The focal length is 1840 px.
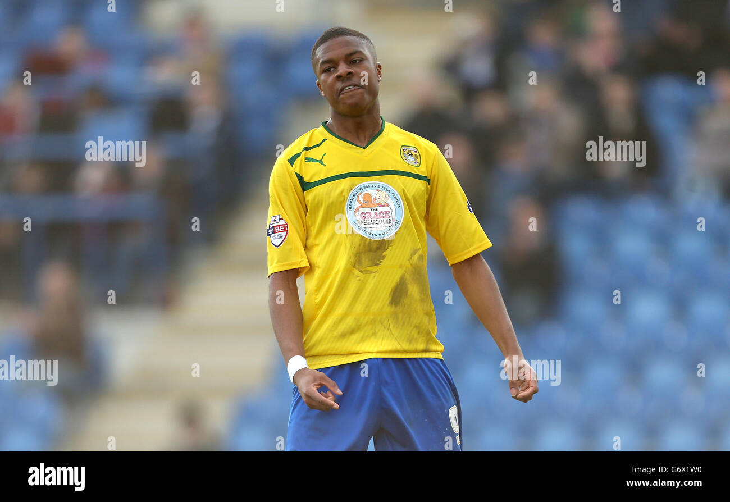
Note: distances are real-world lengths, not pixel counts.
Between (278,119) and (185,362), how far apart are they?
137 inches

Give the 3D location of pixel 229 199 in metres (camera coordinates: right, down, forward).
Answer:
(-1.29, -0.49, 17.55)

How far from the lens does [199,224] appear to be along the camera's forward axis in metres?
16.8

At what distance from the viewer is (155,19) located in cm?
2123

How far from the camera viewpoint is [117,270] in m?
16.1

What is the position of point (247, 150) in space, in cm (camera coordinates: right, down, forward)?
(-116, -99, 1814)

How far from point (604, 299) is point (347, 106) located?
943 centimetres

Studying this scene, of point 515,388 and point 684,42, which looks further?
point 684,42

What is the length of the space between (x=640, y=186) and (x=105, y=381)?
192 inches

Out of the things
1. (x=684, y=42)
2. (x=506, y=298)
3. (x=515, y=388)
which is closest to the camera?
(x=515, y=388)

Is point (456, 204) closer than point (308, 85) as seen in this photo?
Yes

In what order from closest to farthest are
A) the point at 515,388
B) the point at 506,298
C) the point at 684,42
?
1. the point at 515,388
2. the point at 506,298
3. the point at 684,42

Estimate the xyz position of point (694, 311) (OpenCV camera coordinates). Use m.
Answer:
(2.60, 0.48, 14.49)

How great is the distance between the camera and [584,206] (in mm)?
15484

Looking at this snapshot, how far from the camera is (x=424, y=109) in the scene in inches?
595

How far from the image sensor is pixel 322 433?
5.41 metres

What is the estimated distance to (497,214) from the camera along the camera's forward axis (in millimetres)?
14648

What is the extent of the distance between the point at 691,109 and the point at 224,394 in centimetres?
502

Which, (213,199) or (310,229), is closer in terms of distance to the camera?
(310,229)

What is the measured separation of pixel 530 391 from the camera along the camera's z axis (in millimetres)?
5496

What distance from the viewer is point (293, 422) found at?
5.52 m
